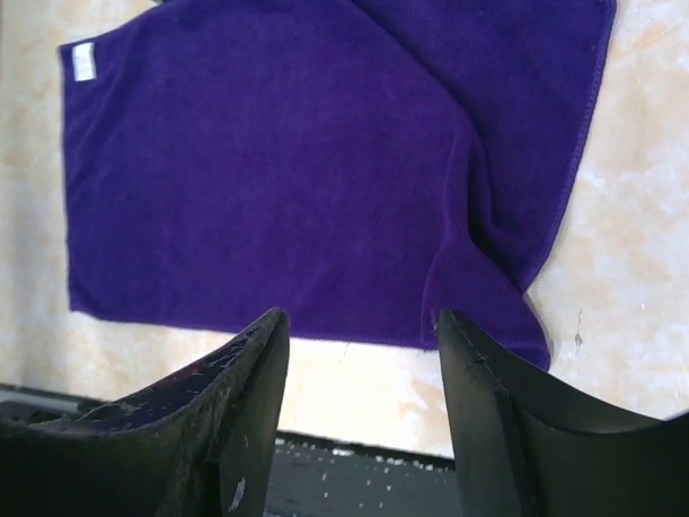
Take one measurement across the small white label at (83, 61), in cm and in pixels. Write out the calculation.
Physical span ≈ 3.7 cm
Opposite edges: (82, 45), (85, 81)
Span in the image = sqrt((85 - 82)^2 + (81 - 45)^2) = 36 px
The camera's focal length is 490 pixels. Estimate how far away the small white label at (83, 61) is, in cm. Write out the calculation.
Depth = focal length * physical span / span in the image = 490 * 3.7 / 36 = 50.4 cm
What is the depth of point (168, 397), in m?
0.079
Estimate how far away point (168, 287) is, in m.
0.454
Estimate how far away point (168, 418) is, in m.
0.067
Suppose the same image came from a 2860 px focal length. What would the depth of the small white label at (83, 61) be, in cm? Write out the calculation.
Depth = focal length * physical span / span in the image = 2860 * 3.7 / 36 = 293.9 cm
